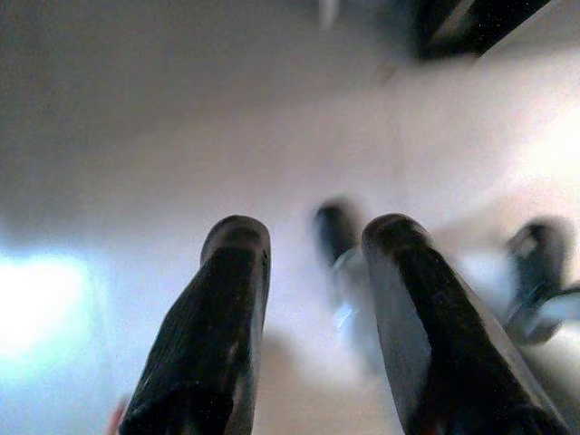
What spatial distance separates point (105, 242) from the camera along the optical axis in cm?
69.5

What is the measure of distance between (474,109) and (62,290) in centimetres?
82.9

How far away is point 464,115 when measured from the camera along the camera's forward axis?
59.8 cm

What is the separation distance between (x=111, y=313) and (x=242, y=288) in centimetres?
74.5

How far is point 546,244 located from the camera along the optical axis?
0.552 meters

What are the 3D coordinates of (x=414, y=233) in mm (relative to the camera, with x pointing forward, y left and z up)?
(87, -29, -4)

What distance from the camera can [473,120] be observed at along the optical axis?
59.7 centimetres

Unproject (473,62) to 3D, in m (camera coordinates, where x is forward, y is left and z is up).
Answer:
(0.582, -0.294, 0.248)

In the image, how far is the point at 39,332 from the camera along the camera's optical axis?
0.740 meters

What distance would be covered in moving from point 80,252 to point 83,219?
6.4cm

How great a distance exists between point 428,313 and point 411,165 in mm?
593

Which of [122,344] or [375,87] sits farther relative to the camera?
[122,344]

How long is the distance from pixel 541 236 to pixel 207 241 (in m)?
0.622

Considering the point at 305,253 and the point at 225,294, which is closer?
the point at 225,294

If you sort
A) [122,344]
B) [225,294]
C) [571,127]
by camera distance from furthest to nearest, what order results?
[122,344], [571,127], [225,294]

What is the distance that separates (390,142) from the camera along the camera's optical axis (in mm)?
617

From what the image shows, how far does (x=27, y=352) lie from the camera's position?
75.1 centimetres

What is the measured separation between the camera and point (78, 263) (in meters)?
0.708

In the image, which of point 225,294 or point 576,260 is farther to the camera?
point 576,260

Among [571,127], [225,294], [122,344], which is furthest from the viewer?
[122,344]

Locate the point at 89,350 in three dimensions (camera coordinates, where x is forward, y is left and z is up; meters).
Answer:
(0.724, 0.401, -0.267)

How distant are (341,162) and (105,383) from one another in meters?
0.632

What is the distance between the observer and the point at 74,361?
0.733m
